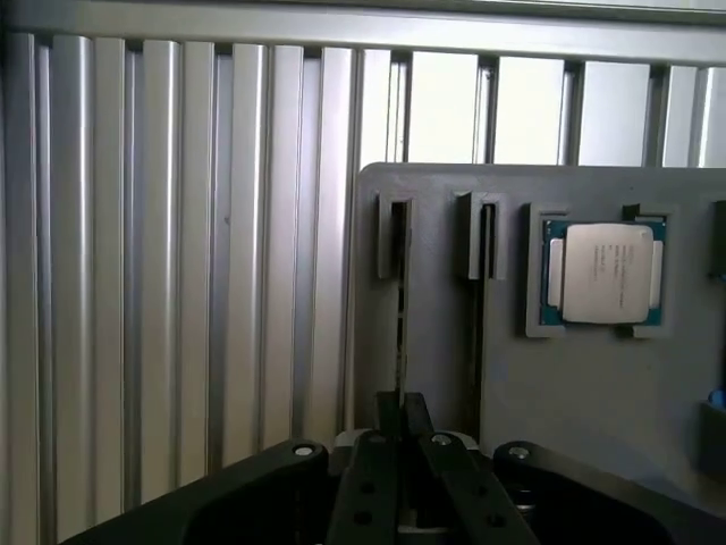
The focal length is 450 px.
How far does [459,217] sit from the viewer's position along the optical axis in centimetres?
19.4

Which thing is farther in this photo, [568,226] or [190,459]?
[190,459]

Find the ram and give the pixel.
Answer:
(399,307)

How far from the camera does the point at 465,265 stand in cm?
18.4

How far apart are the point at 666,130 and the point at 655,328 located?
9.3 centimetres

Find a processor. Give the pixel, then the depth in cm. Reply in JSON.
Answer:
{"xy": [600, 273], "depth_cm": 18.7}

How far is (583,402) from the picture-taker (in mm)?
205

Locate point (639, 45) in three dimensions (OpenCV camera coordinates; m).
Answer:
(0.127, -0.106, 0.202)

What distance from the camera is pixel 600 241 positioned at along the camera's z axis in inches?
7.32

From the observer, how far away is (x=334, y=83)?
0.202 meters

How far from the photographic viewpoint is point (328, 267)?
20.6 cm

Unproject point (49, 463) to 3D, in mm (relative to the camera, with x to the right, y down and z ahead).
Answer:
(-150, 89, 212)

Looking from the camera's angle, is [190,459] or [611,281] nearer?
[611,281]

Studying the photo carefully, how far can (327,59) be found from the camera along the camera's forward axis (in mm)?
201

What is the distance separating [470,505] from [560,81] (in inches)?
7.64

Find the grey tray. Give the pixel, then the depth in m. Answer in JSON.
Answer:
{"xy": [589, 399], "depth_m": 0.205}

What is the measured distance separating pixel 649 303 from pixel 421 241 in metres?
0.101

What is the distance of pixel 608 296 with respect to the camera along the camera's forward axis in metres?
0.188

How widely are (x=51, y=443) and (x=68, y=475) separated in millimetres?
17
